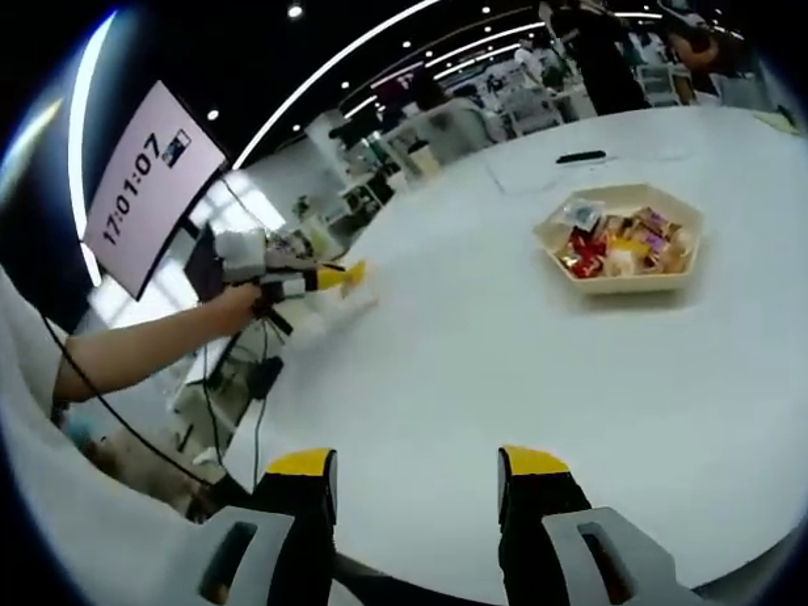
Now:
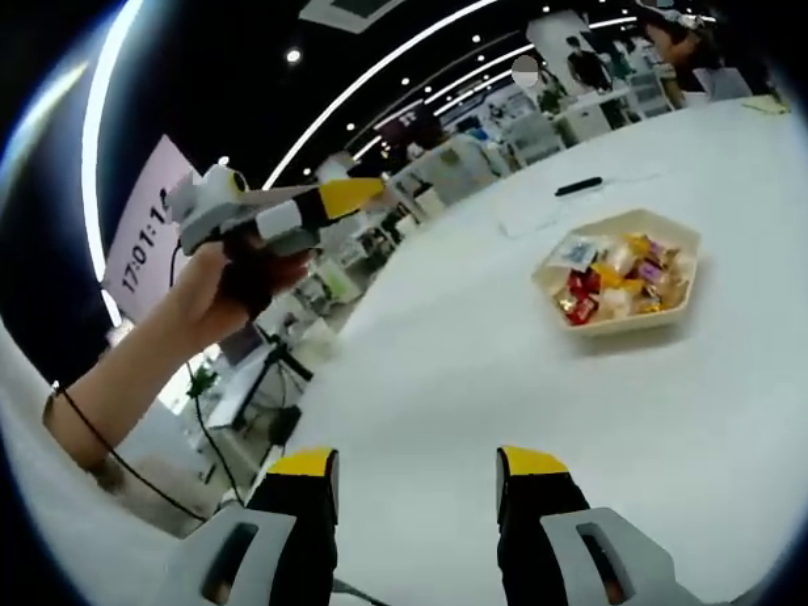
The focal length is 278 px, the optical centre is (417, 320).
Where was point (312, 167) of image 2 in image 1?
[302, 124]
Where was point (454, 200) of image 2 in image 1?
[450, 159]
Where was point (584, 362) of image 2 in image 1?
[586, 318]
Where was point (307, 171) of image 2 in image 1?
[296, 127]
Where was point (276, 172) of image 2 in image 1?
[263, 129]
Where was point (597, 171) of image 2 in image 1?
[601, 145]
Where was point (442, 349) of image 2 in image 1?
[436, 298]
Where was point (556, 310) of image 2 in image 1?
[559, 264]
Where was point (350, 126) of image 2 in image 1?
[345, 84]
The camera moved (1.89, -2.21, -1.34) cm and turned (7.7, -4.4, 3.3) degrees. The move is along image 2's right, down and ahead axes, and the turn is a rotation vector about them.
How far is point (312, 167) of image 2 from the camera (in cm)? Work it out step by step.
In image 1: (302, 124)
Lens distortion: too large to triangulate
Depth by eye ~ 485.7 cm
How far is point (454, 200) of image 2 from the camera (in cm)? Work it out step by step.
In image 1: (450, 159)
Lens distortion: too large to triangulate
Depth by eye ~ 131.3 cm
